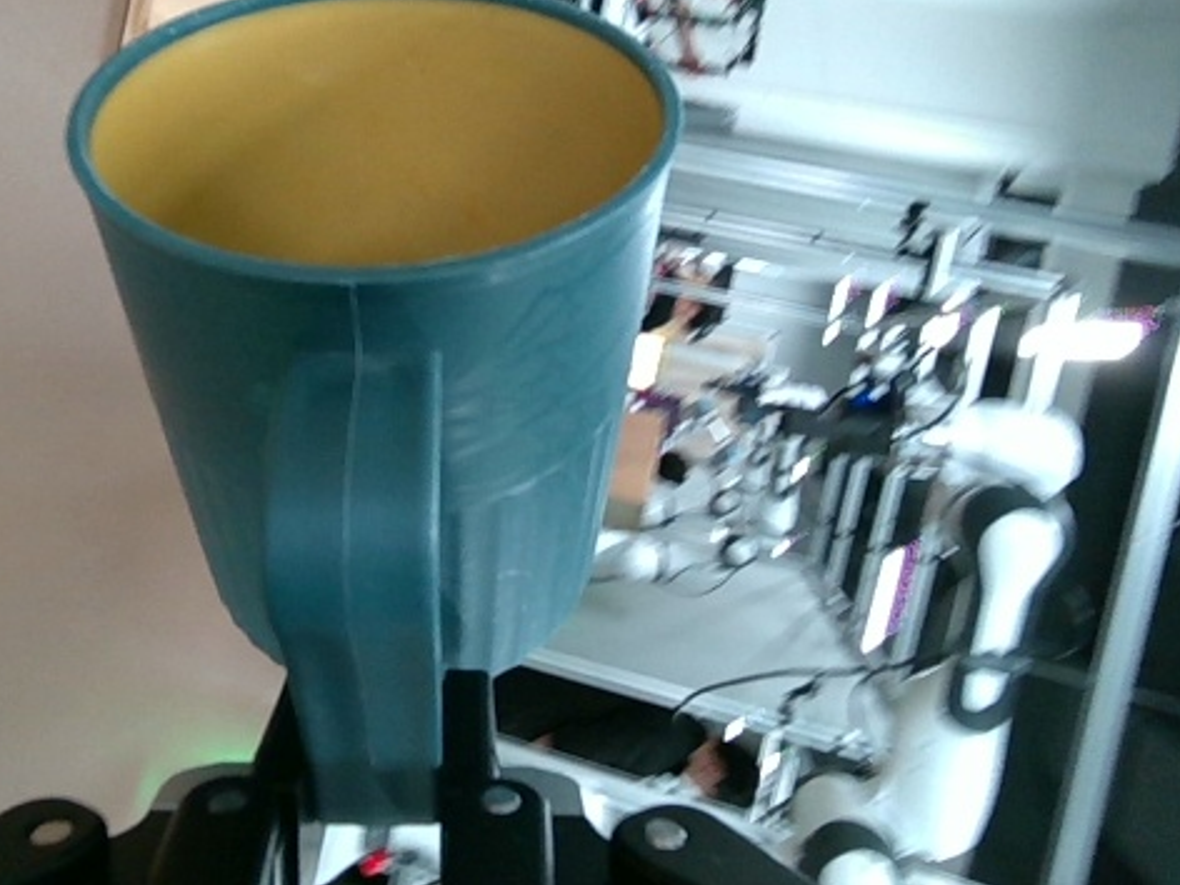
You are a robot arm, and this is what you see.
the small teal side handle aperture needed: 17 mm
the small teal side handle located at column 353, row 446 to the cup located at column 376, row 196 dist: 79 mm
depth to the cup: 170 mm
estimated depth of the small teal side handle: 101 mm
